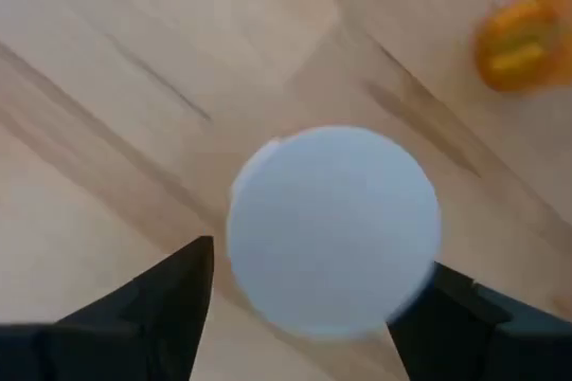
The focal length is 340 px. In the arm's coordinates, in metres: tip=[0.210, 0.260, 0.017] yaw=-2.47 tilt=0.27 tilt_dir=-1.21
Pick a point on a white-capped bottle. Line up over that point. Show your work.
White-capped bottle: pixel (334, 229)
Where the gripper would land: (296, 249)
Gap right in the picture ≈ 0.000 m
Gap up in the picture ≈ 0.015 m
Picture right, in the arm's axes = (cos(yaw), sin(yaw)) = (cos(-2.47), sin(-2.47)) = (-0.783, -0.622)
Picture up, in the arm's axes = (-sin(yaw), cos(yaw)) = (0.622, -0.783)
Move = gap right × picture right + gap up × picture up = 0.000 × (-0.783, -0.622) + 0.015 × (0.622, -0.783) = (0.009, -0.012) m
New position = tip + move = (0.210, 0.260) + (0.009, -0.012) = (0.219, 0.248) m
Length of the move = √(0.009² + (-0.012)²) = 0.015 m
Already lined up (within 0.02 m)? 0.015 < 0.02, so yes
